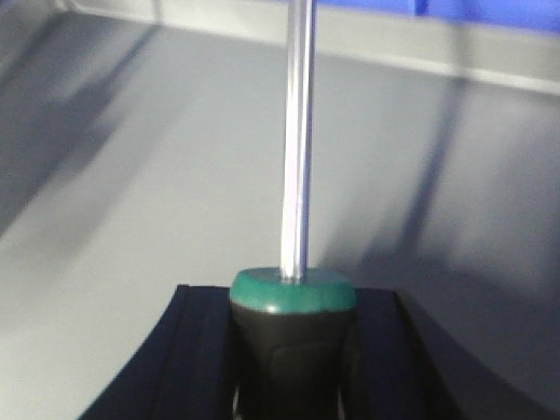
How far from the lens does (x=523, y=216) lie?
165 millimetres

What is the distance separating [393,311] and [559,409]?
68mm

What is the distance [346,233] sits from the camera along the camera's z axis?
180 mm

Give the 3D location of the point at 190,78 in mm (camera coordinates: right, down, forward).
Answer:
(-40, -60, 240)

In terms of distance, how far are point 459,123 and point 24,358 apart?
176 millimetres

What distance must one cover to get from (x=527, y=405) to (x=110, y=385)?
6.0 centimetres

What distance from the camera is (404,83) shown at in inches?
7.97

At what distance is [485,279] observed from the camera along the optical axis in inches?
6.28

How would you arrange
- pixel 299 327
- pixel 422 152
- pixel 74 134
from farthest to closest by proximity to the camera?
pixel 74 134
pixel 422 152
pixel 299 327

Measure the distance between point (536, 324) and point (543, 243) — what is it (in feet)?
0.083

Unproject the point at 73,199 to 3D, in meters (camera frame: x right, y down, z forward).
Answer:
(-0.086, -0.005, 0.225)

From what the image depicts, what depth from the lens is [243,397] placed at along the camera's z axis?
104 millimetres

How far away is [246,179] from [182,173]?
0.029 m

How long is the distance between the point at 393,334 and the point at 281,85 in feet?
0.474

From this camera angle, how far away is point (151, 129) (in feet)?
0.759

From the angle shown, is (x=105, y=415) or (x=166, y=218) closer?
(x=105, y=415)

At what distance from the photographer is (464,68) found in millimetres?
196

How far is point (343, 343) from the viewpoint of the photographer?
0.102 meters

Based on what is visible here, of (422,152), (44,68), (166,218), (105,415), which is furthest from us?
(44,68)

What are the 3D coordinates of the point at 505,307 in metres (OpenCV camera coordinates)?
(0.066, 0.028, 0.154)

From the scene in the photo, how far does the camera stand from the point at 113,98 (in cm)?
24.8

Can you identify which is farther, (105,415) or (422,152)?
(422,152)

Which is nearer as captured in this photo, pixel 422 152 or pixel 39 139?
pixel 422 152
